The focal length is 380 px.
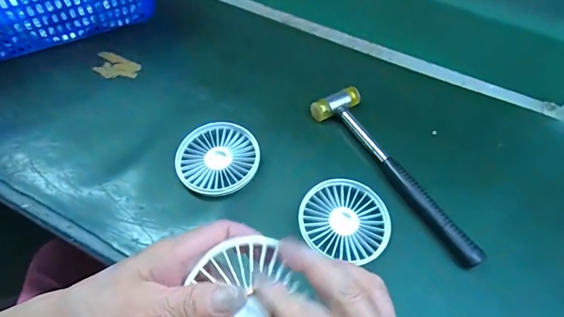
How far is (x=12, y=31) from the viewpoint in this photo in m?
0.458

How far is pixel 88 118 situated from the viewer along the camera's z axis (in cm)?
46.1

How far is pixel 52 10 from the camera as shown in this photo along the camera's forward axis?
46.3 cm

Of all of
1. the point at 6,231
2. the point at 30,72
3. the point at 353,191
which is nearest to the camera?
the point at 353,191

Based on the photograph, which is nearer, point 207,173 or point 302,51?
point 207,173

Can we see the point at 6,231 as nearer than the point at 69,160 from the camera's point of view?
No

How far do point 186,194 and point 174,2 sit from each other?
14.01 inches

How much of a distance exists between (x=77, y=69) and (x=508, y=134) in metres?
0.553

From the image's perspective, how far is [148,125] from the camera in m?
0.450

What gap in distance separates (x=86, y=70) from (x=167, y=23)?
0.141m

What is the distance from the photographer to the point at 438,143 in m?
0.462

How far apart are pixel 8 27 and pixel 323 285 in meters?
0.477

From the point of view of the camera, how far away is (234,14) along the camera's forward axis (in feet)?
1.960

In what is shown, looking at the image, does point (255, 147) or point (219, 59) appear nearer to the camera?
point (255, 147)

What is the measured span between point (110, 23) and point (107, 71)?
0.278 feet

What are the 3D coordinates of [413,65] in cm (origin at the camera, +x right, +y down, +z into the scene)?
(18.8, -13.3, 54.2)

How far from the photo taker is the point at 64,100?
47.1cm

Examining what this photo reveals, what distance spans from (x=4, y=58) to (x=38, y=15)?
0.078 m

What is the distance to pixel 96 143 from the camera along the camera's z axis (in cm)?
43.5

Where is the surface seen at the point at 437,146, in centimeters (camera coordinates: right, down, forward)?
(19.0, -1.5, 46.1)

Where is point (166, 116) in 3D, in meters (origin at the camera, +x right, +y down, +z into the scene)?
(-0.138, -0.051, 0.455)

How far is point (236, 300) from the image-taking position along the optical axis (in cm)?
21.7

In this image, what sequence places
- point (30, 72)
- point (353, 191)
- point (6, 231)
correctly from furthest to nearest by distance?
point (6, 231) > point (30, 72) > point (353, 191)
